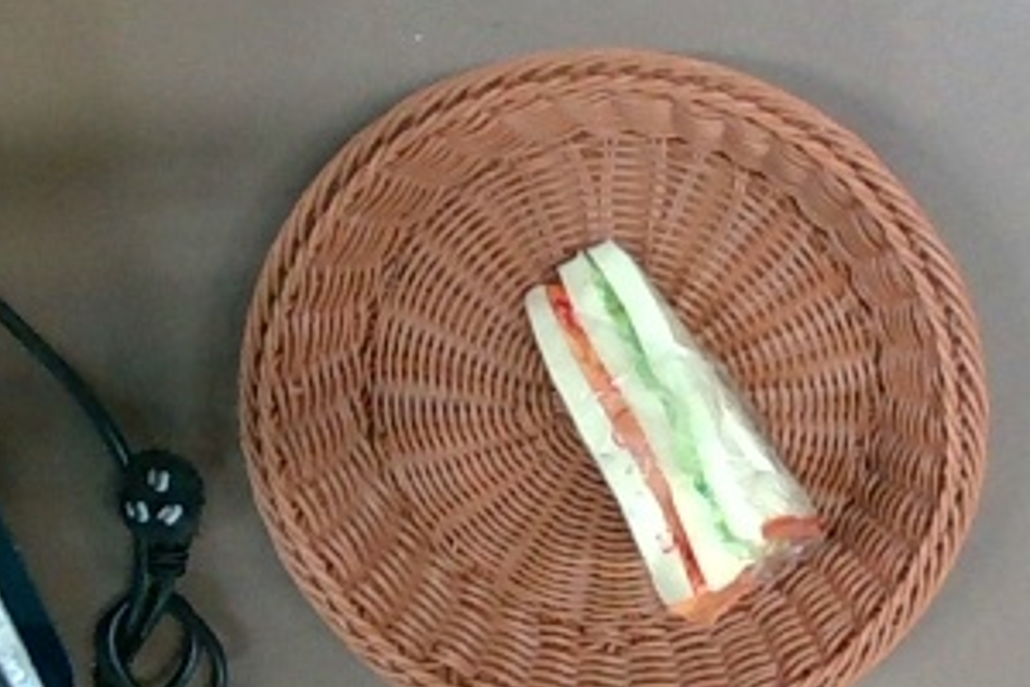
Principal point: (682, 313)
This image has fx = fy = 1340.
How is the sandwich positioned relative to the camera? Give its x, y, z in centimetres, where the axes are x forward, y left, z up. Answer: [51.8, 0.7, -4.6]
